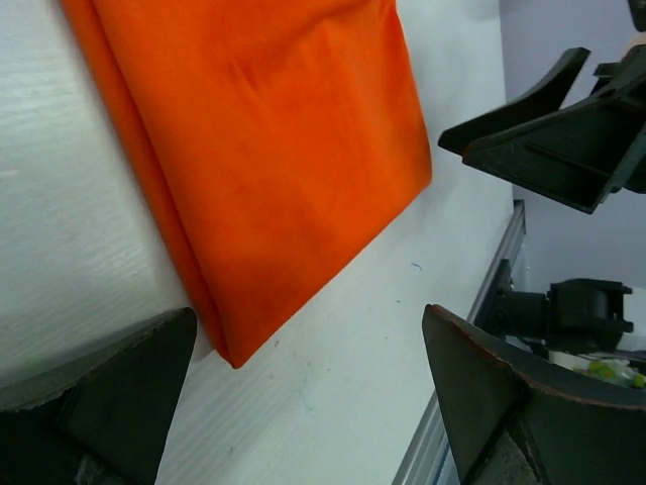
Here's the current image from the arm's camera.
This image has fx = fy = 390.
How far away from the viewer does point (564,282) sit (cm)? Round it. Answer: 49 cm.
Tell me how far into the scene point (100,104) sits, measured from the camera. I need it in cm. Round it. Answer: 12 cm.
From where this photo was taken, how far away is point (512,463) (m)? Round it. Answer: 0.08 m.
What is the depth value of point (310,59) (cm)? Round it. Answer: 19 cm.
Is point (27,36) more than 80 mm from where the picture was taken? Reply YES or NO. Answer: YES.
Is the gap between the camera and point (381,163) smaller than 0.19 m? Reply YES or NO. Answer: NO.
